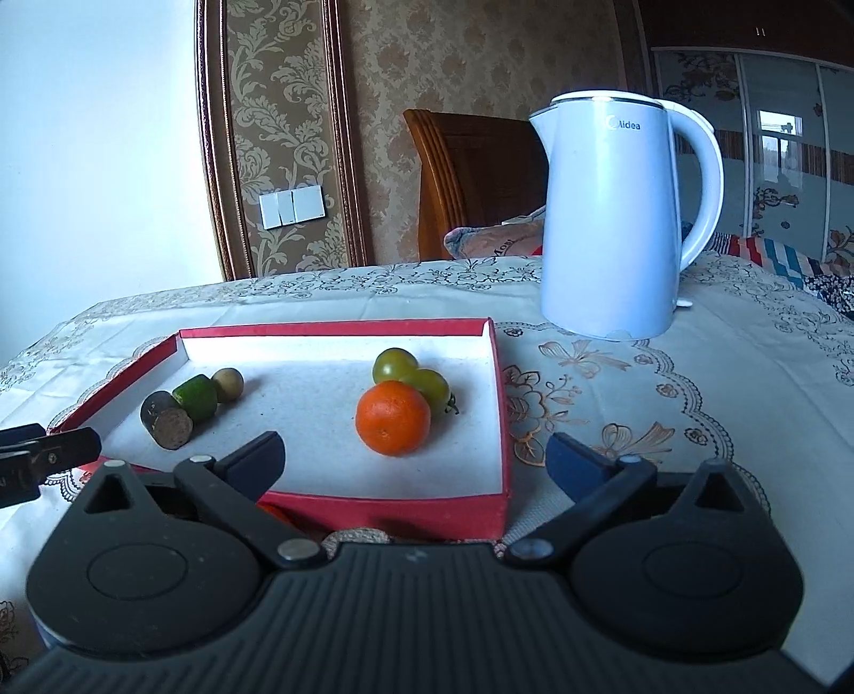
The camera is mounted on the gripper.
Is the orange @ [393, 415] less likely than the white electric kettle @ [615, 251] to fit entirely within the robot hand?
No
To put the white electric kettle @ [615, 251] at the image centre by sliding the object itself, should it move left or right?
Left
Which is more likely to get stuck when fed through a small hole, the white electric kettle @ [615, 251] or the orange @ [393, 415]?
The white electric kettle
If the robot visits the orange @ [393, 415] first and then the white electric kettle @ [615, 251], which way does it travel between them, left or right?
Right
Would a camera move just long enough to touch the white electric kettle @ [615, 251] be too short to touch the orange @ [393, 415]?
No
If a sonar at the camera pinged, whose echo would come back first, the white electric kettle @ [615, 251] or the orange @ [393, 415]?
The orange
